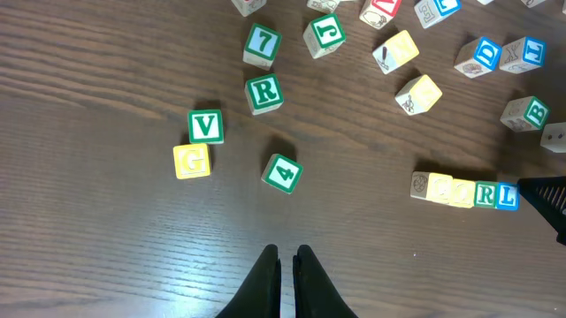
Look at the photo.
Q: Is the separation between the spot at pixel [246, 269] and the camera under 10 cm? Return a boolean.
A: false
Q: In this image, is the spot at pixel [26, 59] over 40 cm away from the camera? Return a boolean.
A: false
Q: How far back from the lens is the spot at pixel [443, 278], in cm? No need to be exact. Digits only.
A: 34
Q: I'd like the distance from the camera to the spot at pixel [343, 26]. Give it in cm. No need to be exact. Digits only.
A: 32
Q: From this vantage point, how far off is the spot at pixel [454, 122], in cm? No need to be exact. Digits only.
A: 35
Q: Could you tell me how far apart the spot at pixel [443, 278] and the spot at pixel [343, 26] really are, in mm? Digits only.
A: 322
